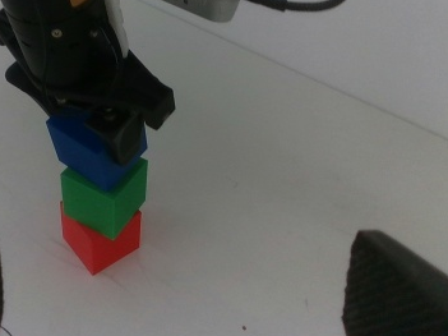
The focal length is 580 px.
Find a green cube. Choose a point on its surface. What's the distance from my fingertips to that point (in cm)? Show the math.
Where the fingertips would meet: pixel (177, 267), depth ≈ 11.9 cm
Green cube: pixel (101, 208), depth ≈ 44.3 cm
Forward = object depth - fingertip depth = 44.3 - 11.9 = 32.4 cm
Right of the fingertips ≈ -4.1 cm
Down from the fingertips ≈ 4.2 cm
Distance = √(forward² + right² + down²) = √(32.4² + (-4.1)² + 4.2²) = 32.9 cm
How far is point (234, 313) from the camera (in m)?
0.474
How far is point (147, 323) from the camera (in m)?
0.463
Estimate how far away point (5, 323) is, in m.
0.457
